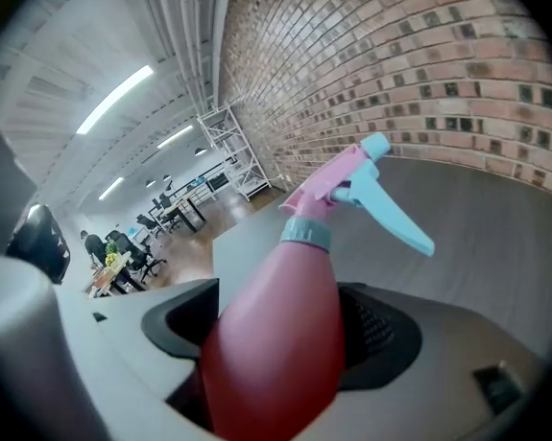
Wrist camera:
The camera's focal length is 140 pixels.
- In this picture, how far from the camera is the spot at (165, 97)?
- It's about 6.7ft away.
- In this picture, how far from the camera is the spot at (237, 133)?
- It's about 8.2ft away.
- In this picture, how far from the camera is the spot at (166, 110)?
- It's about 8.0ft away.
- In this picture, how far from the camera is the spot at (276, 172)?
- It's about 7.4ft away.
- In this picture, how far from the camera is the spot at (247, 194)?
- It's about 9.9ft away.
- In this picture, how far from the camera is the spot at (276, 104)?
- It's about 3.6ft away.
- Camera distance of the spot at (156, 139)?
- It's about 11.0ft away.
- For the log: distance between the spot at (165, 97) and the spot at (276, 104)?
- It comes to 10.2ft.
